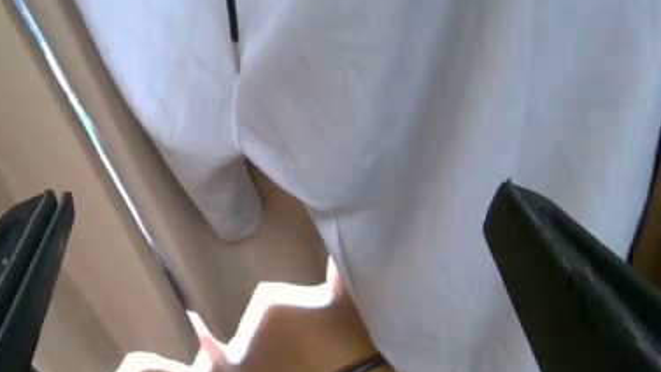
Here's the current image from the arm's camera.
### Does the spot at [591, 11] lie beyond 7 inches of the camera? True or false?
true

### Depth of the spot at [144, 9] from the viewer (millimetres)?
388 millimetres

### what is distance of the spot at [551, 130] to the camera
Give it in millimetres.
273 millimetres

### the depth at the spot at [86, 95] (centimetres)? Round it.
59 centimetres

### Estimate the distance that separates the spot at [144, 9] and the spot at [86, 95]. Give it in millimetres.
240 millimetres

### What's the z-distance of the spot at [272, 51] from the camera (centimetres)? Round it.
30 centimetres

